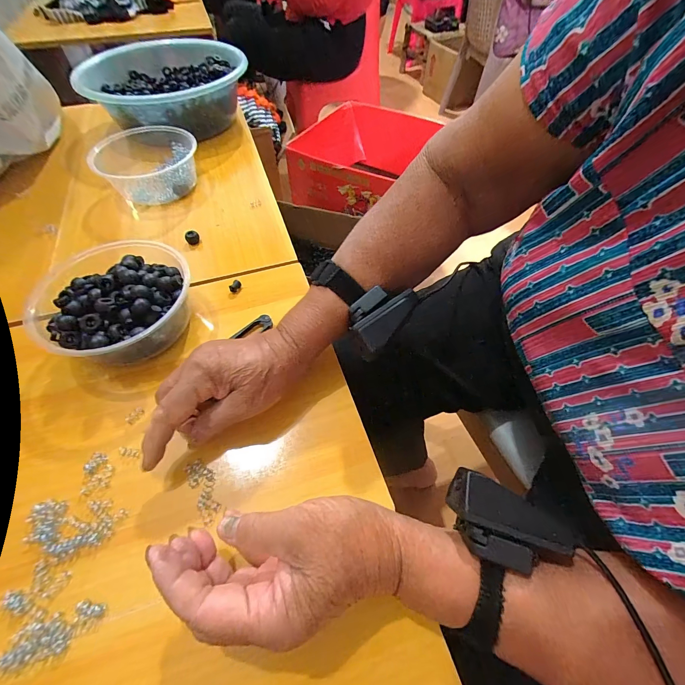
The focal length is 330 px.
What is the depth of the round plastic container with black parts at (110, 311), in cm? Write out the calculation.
Opposite edges: (24, 311), (190, 311)
Actual size ≈ 17.0 cm
Apparent size = 190 - 24 = 166 px
Depth = focal length * actual size / apparent size = 330 * 17.0 / 166 = 33.8 cm
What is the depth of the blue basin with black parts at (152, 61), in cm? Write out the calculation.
Opposite edges: (70, 75), (237, 102)
Actual size ≈ 30.4 cm
Apparent size = sqrt((237 - 70)^2 + (102 - 75)^2) = 169 px
Depth = focal length * actual size / apparent size = 330 * 30.4 / 169 = 59.4 cm
